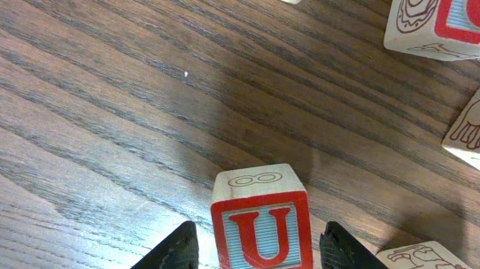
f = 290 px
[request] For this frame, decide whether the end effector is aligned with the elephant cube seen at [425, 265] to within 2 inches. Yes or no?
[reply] No
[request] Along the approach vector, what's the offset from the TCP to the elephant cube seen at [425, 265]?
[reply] Around 0.9 centimetres forward.
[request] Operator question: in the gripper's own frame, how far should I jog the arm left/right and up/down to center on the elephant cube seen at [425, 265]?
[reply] Go 6.8 centimetres right and 2.4 centimetres down.
